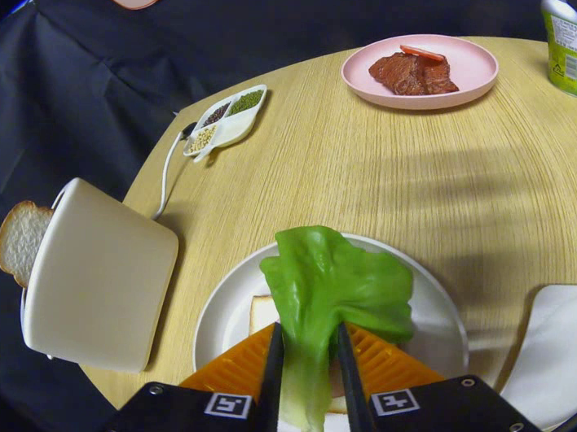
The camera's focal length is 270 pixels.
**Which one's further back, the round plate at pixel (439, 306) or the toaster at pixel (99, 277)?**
toaster

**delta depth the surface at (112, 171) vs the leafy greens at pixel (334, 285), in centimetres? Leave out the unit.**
67.0

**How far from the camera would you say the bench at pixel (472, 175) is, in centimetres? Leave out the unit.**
18.7

